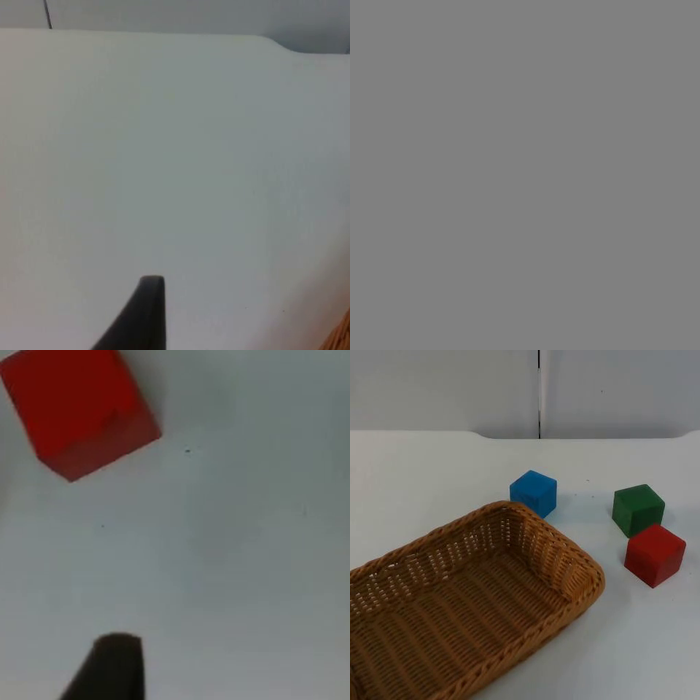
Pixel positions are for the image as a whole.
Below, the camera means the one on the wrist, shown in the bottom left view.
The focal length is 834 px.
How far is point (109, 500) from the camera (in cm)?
38.9
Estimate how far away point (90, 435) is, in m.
0.346
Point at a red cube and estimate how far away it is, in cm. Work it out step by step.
Pixel: (76, 397)
Edges: (24, 428), (131, 372)
Size in the image = √((131 - 24)² + (428 - 372)²) = 121 px
Real size ≈ 5.0 cm
Distance from the camera = focal length · real size / size in the image = 834 · 5.0 / 121 = 34.5 cm
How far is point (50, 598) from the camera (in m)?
0.382
